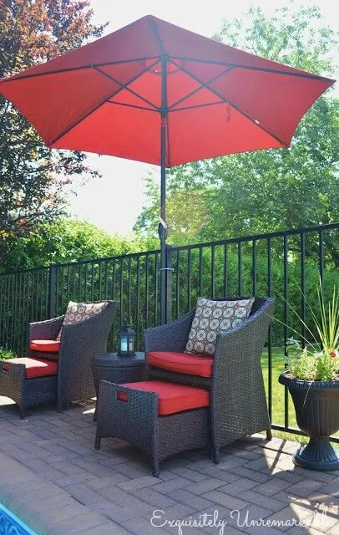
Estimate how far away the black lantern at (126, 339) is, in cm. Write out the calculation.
Opposite edges: (126, 322), (125, 356)
True size ≈ 25.6 cm
Size in the image = sqrt((126 - 125)^2 + (356 - 322)^2) = 34 px
Focal length ≈ 480 px
Depth = focal length * true size / size in the image = 480 * 25.6 / 34 = 361.4 cm
